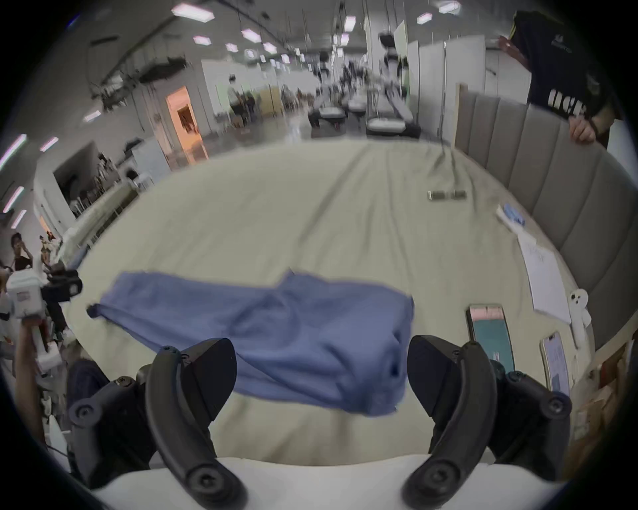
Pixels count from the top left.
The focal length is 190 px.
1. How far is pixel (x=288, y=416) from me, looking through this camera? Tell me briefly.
From the viewpoint of this photo, pixel (x=288, y=416) is 16.7 cm away.
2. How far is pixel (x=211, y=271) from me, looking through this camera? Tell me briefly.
From the viewpoint of this photo, pixel (x=211, y=271) is 32.6 cm away.
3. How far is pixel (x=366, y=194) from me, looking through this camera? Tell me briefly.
From the viewpoint of this photo, pixel (x=366, y=194) is 44.6 cm away.
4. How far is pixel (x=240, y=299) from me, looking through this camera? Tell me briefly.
From the viewpoint of this photo, pixel (x=240, y=299) is 26.4 cm away.
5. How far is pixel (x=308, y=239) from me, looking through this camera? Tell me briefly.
From the viewpoint of this photo, pixel (x=308, y=239) is 35.8 cm away.
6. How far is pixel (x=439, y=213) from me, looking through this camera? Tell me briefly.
From the viewpoint of this photo, pixel (x=439, y=213) is 37.8 cm away.
